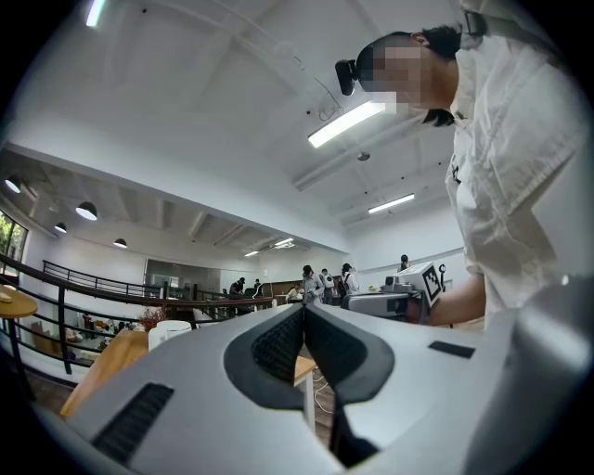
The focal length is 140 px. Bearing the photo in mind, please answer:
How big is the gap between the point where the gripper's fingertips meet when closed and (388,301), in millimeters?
135

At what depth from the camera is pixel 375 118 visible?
189.5cm

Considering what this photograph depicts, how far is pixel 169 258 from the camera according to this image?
4.593 m

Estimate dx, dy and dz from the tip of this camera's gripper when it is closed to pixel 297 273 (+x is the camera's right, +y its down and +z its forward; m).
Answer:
(-0.096, 1.592, 6.080)

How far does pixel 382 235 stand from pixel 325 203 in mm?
2283

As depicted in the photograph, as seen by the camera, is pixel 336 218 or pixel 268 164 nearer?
pixel 268 164

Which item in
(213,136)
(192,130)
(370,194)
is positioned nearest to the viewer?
(192,130)

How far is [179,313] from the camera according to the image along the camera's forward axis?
4322mm

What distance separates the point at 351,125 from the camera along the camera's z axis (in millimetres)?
1402

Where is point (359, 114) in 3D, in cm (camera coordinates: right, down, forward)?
(70.4, -143.5, 125.7)

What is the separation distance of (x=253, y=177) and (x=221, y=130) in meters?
1.141

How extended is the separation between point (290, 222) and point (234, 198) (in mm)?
1259

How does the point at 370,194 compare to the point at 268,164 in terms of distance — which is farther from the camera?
the point at 370,194

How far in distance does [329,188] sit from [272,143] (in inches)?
74.52

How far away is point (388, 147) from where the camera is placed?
2.369 m

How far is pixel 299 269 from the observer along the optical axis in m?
6.149

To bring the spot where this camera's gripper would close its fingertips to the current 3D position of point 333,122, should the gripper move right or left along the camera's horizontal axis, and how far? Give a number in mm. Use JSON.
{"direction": "right", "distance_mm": 403}

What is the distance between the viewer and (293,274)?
6.400 meters

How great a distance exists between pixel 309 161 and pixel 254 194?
1487 mm

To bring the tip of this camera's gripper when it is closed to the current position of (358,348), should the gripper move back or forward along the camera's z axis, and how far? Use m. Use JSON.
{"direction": "back", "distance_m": 0.059}

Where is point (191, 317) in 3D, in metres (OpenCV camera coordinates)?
(-4.664, 3.517, 4.688)

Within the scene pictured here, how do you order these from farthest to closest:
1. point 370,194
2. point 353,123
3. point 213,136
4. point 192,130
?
1. point 370,194
2. point 213,136
3. point 192,130
4. point 353,123

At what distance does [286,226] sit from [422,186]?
4185mm

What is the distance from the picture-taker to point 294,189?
11.032 feet

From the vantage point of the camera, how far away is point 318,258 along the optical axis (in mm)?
5607

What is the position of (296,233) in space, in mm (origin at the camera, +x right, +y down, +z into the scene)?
(-61, -73, 2973)
